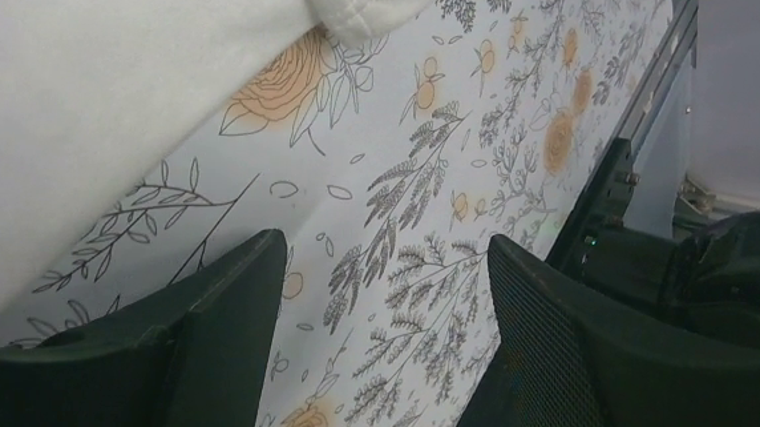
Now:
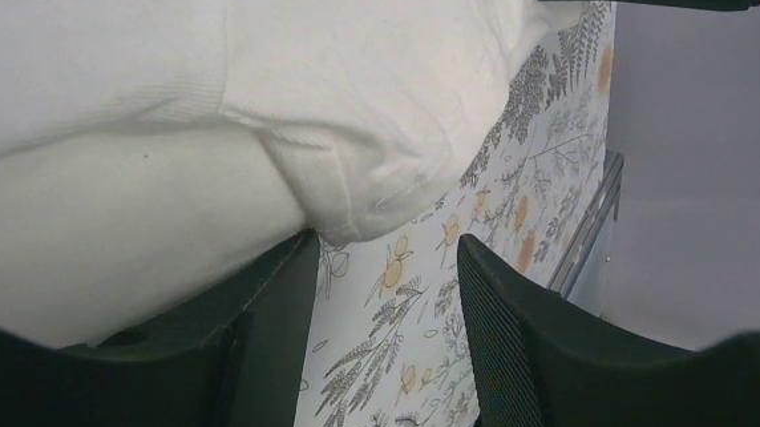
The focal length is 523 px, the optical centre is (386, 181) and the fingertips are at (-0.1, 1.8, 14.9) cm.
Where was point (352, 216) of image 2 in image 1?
out of view
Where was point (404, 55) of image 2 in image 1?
out of view
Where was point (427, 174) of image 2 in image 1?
out of view
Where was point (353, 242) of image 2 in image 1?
[372, 51]
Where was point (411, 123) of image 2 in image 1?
out of view
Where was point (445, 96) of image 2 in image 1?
out of view
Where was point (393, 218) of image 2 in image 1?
[400, 9]
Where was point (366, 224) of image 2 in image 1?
[370, 12]
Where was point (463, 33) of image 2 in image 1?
out of view
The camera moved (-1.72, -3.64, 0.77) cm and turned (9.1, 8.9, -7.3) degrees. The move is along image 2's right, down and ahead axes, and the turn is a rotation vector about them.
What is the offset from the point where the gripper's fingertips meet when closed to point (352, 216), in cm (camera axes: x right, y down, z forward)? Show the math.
In image 1: out of view, so can't triangulate
Estimated depth ≈ 13.0 cm
Right of the camera = (x - centre x) · depth / focal length = (352 - 386) · 13.0 / 523 = -0.8 cm
Down from the camera = (y - centre y) · depth / focal length = (216 - 181) · 13.0 / 523 = 0.9 cm
Offset = (right, down, depth) - fingertips = (-0.8, 0.9, 13.0) - (-0.1, 1.8, 14.9) = (-0.7, -0.9, -1.9) cm
If I closed now, would that point be between the fingertips? no
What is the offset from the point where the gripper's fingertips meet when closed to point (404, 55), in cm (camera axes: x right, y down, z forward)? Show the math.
In image 1: out of view, so can't triangulate
Estimated depth ≈ 14.1 cm
Right of the camera = (x - centre x) · depth / focal length = (404 - 386) · 14.1 / 523 = 0.5 cm
Down from the camera = (y - centre y) · depth / focal length = (55 - 181) · 14.1 / 523 = -3.4 cm
Offset = (right, down, depth) - fingertips = (0.5, -3.4, 14.1) - (-0.1, 1.8, 14.9) = (0.6, -5.2, -0.8) cm
If I closed now, would that point be between the fingertips? no
